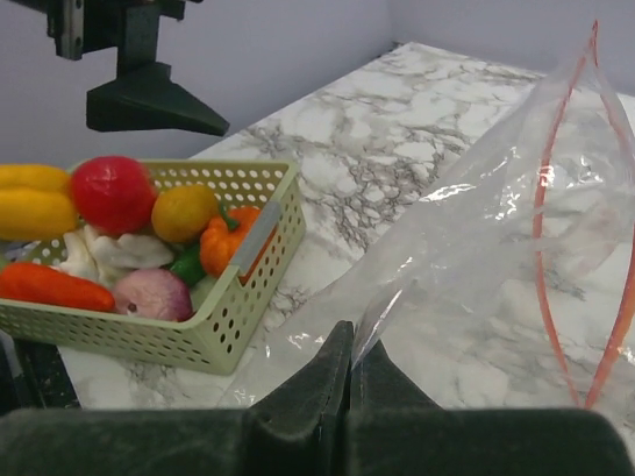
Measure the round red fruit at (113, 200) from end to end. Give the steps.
Physical size ≈ 7.6 cm
Opposite edges: (113, 156), (113, 234)
Size in pixels = 234 − 156 = 78 px
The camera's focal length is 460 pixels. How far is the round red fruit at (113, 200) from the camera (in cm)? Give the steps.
Distance = focal length × physical size / size in pixels = 460 × 7.6 / 78 = 44.8 cm
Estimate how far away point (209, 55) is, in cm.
66.9
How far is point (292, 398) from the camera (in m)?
0.084
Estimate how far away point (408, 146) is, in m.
0.595
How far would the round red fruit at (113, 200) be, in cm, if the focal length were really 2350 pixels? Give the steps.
Distance = focal length × physical size / size in pixels = 2350 × 7.6 / 78 = 229.0 cm
